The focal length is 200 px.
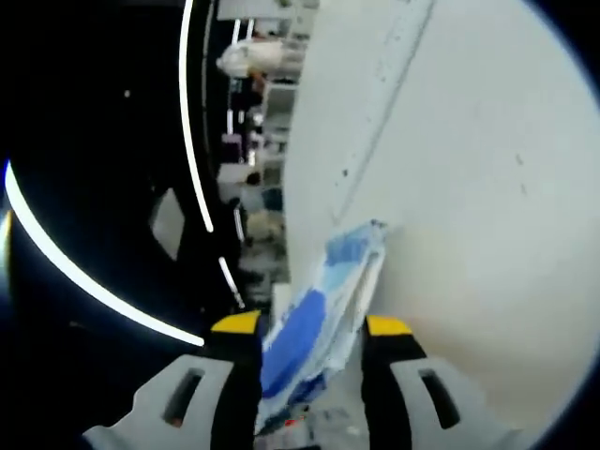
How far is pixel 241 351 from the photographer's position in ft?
0.218

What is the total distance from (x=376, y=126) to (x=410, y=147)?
53mm

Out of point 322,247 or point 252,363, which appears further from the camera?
point 322,247

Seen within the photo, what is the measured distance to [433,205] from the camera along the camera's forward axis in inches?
3.79

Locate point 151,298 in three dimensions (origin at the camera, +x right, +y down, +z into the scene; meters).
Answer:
(-2.594, 1.148, 2.336)

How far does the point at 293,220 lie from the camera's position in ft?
2.008

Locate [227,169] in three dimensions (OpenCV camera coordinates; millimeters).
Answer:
(-2128, -1521, 4653)

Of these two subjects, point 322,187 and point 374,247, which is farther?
point 322,187

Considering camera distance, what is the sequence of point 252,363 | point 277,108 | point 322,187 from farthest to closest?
point 277,108 → point 322,187 → point 252,363

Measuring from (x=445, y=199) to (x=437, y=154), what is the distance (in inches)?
1.04

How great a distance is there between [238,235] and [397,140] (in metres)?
5.277

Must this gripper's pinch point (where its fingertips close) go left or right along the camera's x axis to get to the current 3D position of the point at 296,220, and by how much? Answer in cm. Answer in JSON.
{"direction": "left", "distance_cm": 4.7}

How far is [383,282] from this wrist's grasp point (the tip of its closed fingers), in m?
0.051

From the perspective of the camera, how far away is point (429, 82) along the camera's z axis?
0.081 meters

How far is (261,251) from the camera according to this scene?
4850 mm

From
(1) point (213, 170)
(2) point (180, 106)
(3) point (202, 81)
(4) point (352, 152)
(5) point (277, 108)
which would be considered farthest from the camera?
(1) point (213, 170)

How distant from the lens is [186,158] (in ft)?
11.031

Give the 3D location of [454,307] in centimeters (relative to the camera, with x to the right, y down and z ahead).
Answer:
(7.3, 4.0, 7.6)

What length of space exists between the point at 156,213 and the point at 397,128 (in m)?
3.250

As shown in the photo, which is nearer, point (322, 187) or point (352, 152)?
point (352, 152)

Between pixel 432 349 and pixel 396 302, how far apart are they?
47mm

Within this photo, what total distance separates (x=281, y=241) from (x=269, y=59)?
3.939 metres

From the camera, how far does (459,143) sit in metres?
0.072

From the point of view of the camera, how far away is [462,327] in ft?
0.221

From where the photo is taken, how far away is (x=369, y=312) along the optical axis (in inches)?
6.37

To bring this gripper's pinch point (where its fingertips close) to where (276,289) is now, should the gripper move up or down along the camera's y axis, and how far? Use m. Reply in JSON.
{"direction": "down", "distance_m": 0.570}

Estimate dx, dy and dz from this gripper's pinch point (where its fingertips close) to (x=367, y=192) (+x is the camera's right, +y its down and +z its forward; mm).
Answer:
(40, -87, 44)
